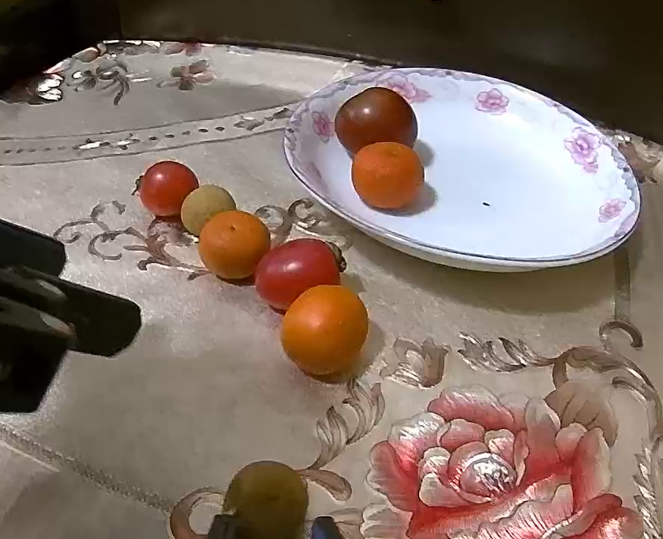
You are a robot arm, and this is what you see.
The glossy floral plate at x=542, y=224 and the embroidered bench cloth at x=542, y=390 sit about 10 centimetres from each other.
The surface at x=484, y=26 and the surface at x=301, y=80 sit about 13 centimetres from each other.
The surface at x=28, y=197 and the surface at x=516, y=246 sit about 26 centimetres from each other.
